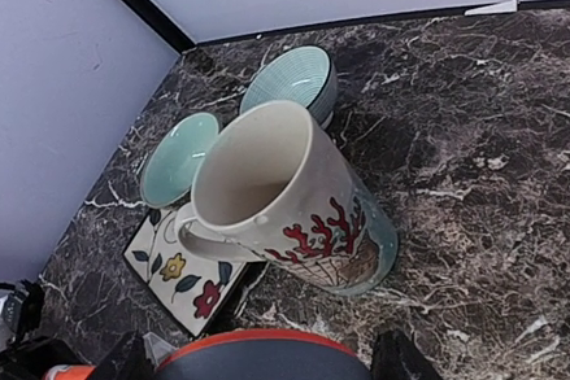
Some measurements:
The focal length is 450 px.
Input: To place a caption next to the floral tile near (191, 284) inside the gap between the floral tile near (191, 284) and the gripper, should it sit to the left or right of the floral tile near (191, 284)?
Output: right
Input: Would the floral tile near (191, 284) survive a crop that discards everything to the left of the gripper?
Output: no
